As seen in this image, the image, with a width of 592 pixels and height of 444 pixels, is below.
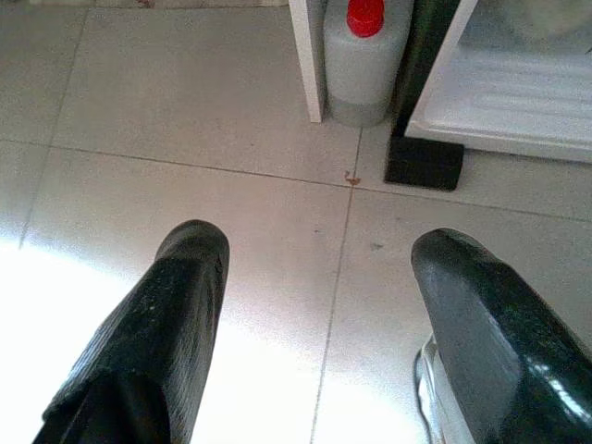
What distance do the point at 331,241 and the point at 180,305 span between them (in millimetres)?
590

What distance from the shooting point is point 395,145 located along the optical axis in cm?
64.4

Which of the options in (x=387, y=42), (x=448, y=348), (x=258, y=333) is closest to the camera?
(x=448, y=348)

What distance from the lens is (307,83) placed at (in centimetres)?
56.3

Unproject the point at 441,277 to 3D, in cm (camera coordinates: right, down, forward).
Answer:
(3.3, 1.3, 8.8)

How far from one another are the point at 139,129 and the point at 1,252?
13.32 inches

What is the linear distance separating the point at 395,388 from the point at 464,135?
0.41 metres

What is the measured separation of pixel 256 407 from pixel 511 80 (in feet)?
2.14

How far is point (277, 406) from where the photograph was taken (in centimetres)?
59.5

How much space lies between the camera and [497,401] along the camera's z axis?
6.5cm

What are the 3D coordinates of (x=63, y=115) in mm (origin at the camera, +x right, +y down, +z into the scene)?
(-484, -216, 768)

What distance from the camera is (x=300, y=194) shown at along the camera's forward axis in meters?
0.67

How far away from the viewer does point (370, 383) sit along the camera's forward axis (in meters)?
0.59

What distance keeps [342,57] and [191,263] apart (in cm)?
48.0

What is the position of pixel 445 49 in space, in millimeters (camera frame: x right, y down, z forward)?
(157, -185, 405)

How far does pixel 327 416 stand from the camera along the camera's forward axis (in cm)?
58.7

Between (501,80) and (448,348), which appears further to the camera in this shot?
(501,80)

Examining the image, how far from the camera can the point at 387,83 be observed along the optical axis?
0.54 metres

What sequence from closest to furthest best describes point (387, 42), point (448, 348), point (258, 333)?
point (448, 348) < point (387, 42) < point (258, 333)

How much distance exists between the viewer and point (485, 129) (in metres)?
0.59

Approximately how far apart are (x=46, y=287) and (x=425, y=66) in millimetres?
711

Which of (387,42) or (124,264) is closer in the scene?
(387,42)

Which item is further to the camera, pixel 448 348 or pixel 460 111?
pixel 460 111
